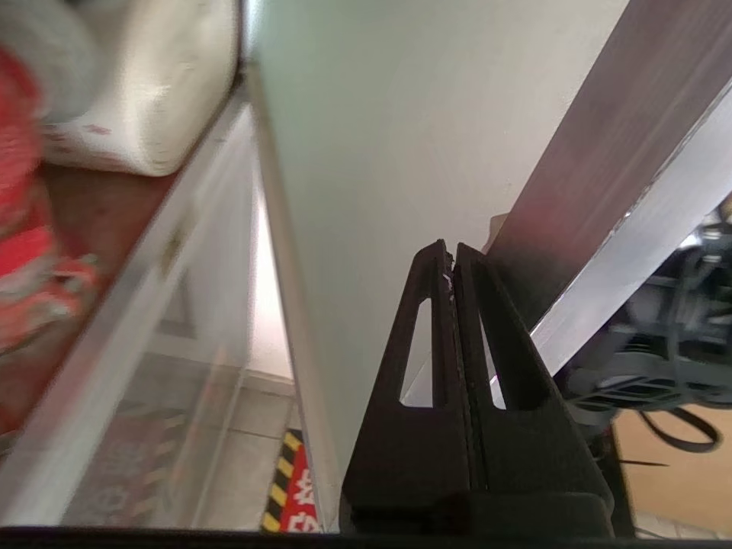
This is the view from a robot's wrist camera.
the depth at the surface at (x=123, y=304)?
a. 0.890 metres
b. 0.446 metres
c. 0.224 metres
b

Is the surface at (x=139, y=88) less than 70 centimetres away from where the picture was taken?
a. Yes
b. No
a

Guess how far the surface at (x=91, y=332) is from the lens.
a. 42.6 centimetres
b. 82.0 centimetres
a

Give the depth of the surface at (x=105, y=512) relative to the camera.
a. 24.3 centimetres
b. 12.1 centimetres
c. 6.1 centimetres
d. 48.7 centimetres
d

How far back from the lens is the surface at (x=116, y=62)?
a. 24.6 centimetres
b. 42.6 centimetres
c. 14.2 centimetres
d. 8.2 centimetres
b

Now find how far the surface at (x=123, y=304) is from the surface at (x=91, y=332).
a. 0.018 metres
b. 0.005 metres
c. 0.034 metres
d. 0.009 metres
c

